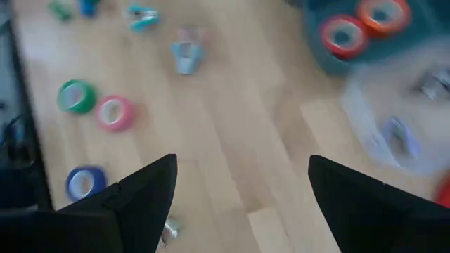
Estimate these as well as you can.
Robot gripper fingers open to 3.7 centimetres: is the red roll at [114, 109] too wide to fit between them?
(a) Yes
(b) No
Answer: a
So if the red roll at [114, 109] were to go to where the orange tape roll at [383, 14] is, what's that move in the camera's left/right, up/down and forward/back?
(a) right: 43 centimetres, down: 14 centimetres, back: 6 centimetres
(b) left: 43 centimetres, up: 14 centimetres, back: 6 centimetres
(c) left: 43 centimetres, down: 14 centimetres, back: 6 centimetres
(d) right: 43 centimetres, up: 14 centimetres, back: 6 centimetres
Answer: d
